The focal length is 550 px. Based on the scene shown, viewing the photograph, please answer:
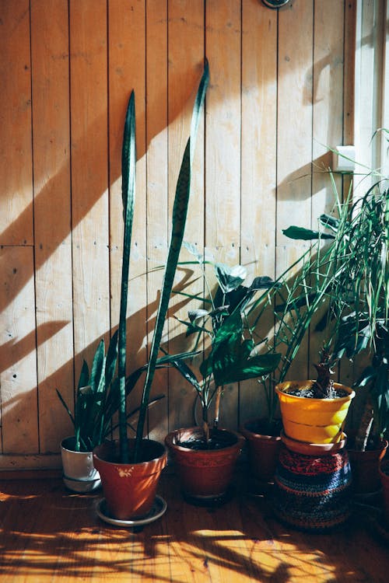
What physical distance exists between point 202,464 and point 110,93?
5.43 feet

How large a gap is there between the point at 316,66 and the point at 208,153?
64 centimetres

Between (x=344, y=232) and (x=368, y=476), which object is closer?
(x=344, y=232)

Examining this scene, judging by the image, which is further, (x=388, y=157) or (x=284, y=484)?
(x=388, y=157)

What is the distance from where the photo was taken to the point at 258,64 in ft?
8.19

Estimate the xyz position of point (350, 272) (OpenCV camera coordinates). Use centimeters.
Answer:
(54, -7, 188)

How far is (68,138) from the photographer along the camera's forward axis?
2.46 meters

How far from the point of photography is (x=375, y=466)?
2289 mm

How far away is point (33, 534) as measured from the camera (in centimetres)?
201

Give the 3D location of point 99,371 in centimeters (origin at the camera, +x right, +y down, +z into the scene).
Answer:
(-41, 34, 234)

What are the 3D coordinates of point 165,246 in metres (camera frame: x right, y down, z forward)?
(-0.13, -0.21, 2.52)

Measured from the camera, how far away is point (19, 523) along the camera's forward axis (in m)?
2.08

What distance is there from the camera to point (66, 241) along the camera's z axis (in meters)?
2.50

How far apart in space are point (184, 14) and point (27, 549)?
2272 mm

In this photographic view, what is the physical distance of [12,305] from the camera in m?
2.50

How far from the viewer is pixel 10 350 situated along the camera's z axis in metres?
2.51

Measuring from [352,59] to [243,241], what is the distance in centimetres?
96

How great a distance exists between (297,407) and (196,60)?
5.19 ft

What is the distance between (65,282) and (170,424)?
829 millimetres

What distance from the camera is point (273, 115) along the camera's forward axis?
252cm
